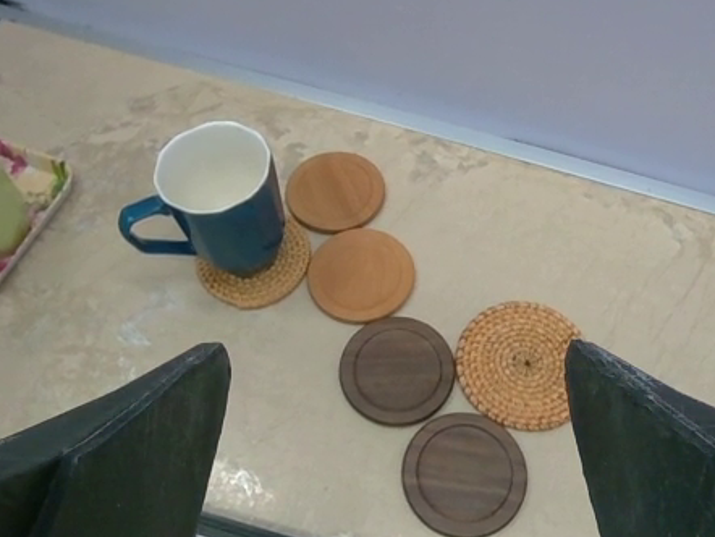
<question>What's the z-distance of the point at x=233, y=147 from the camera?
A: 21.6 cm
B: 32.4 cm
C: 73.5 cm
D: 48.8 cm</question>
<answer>D</answer>
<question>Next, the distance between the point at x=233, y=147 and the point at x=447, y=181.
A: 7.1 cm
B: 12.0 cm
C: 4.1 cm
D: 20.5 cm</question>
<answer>D</answer>
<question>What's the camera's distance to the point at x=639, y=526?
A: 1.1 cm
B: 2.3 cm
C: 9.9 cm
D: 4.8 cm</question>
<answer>C</answer>
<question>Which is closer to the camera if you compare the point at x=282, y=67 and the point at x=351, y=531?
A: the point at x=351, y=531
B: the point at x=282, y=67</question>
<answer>A</answer>
